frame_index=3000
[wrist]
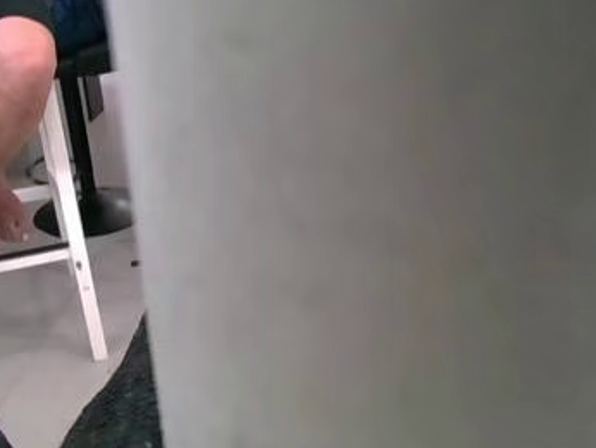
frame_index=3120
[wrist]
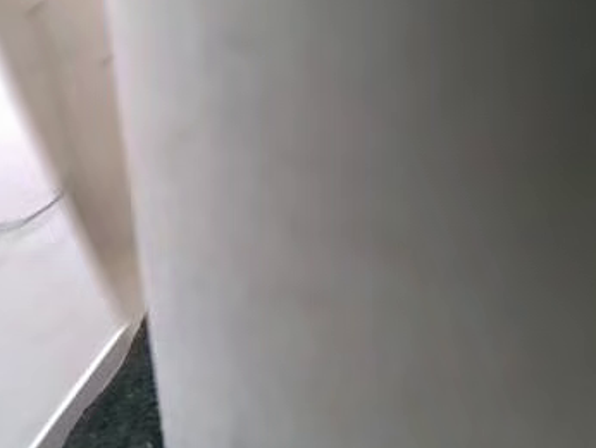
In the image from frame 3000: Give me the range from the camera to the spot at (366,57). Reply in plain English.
The distance from the camera to the spot at (366,57) comes out to 47 millimeters.
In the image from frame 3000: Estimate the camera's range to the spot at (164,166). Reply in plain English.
The distance from the camera to the spot at (164,166) is 58 millimeters.
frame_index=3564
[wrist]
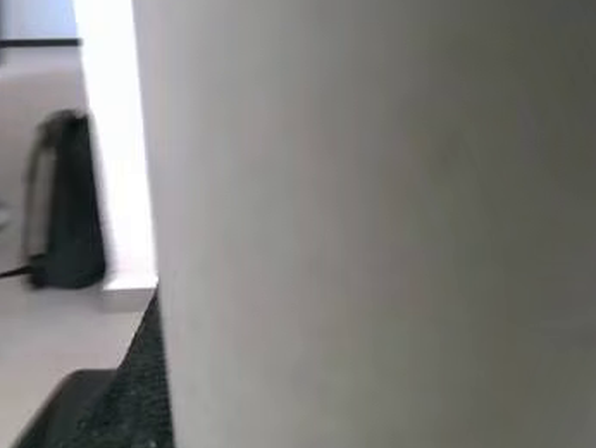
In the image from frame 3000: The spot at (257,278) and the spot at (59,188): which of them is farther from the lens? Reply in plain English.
Depth comparison of the spot at (257,278) and the spot at (59,188): the farther is the spot at (59,188).
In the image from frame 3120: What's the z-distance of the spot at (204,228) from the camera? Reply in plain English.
The spot at (204,228) sits 54 millimeters from the camera.
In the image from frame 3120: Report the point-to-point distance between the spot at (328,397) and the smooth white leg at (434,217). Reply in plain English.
The spot at (328,397) and the smooth white leg at (434,217) sit about 17 millimeters from each other.
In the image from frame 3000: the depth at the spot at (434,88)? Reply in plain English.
The camera is separated from the spot at (434,88) by 46 millimeters.
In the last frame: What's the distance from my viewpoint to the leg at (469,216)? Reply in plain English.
The leg at (469,216) is at a depth of 46 millimeters.
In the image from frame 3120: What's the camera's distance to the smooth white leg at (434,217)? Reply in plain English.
The camera sees the smooth white leg at (434,217) at a depth of 46 millimeters.
